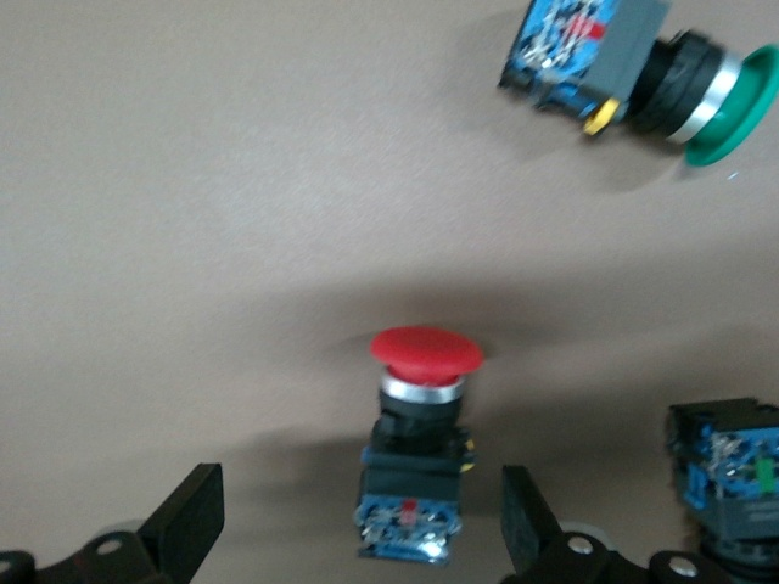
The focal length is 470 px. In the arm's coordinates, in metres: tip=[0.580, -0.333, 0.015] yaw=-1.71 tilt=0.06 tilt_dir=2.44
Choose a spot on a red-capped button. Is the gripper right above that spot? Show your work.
Red-capped button: pixel (420, 426)
Spot straight below the gripper: (363, 475)
Gap right in the image ≈ 0.021 m
Gap up in the image ≈ 0.019 m
Image right, in the arm's axes = (cos(yaw), sin(yaw)) = (cos(-1.71), sin(-1.71)) = (-0.139, -0.990)
Image up, in the arm's axes = (-sin(yaw), cos(yaw)) = (0.990, -0.139)
Move = gap right × image right + gap up × image up = 0.021 × (-0.139, -0.990) + 0.019 × (0.990, -0.139) = (0.016, -0.023) m
New position = tip + move = (0.580, -0.333) + (0.016, -0.023) = (0.596, -0.356) m
Distance to move = √(0.016² + (-0.023)²) = 0.028 m
Lined up (within 0.02 m)? 0.028 ≥ 0.02, so no
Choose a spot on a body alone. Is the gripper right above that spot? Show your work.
Body alone: pixel (730, 467)
Spot straight below the gripper: (363, 475)
Gap right in the image ≈ 0.124 m
Gap up in the image ≈ 0.003 m
Image right, in the arm's axes = (cos(yaw), sin(yaw)) = (cos(-1.71), sin(-1.71)) = (-0.139, -0.990)
Image up, in the arm's axes = (-sin(yaw), cos(yaw)) = (0.990, -0.139)
Move = gap right × image right + gap up × image up = 0.124 × (-0.139, -0.990) + 0.003 × (0.990, -0.139) = (-0.014, -0.123) m
New position = tip + move = (0.580, -0.333) + (-0.014, -0.123) = (0.566, -0.456) m
Distance to move = √((-0.014)² + (-0.123)²) = 0.124 m
Lined up (within 0.02 m)? 0.124 ≥ 0.02, so no
